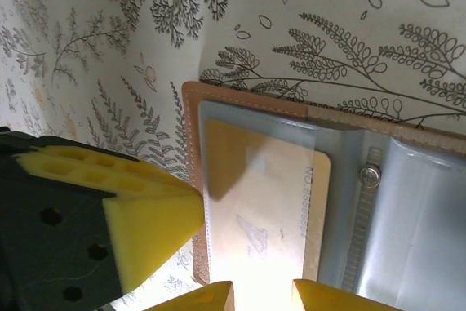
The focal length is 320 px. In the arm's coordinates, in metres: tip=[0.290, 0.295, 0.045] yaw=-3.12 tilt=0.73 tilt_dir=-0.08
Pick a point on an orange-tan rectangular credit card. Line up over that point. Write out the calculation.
Orange-tan rectangular credit card: at (265, 199)
Spot straight below the gripper: (309, 257)
Offset right in the image ≈ -0.020 m
Offset up in the image ≈ 0.016 m
Image right, in the arm's axes = (cos(yaw), sin(yaw)) = (cos(-3.12), sin(-3.12)) = (-1.000, -0.022)
Image up, in the arm's axes = (-sin(yaw), cos(yaw)) = (0.022, -1.000)
Move = offset right · image right + offset up · image up = -0.020 · (-1.000, -0.022) + 0.016 · (0.022, -1.000) = (0.020, -0.016) m
Goal = tip + move = (0.290, 0.295) + (0.020, -0.016) = (0.310, 0.279) m
Distance to move = √(0.020² + (-0.016)²) = 0.026 m
Lined up before moving (within 0.02 m)? 0.026 ≥ 0.02, so no
